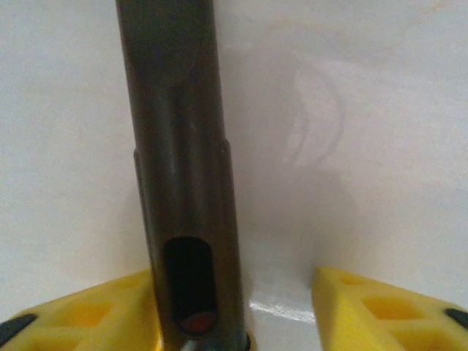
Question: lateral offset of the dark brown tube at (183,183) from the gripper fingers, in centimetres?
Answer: 1.2 centimetres to the left

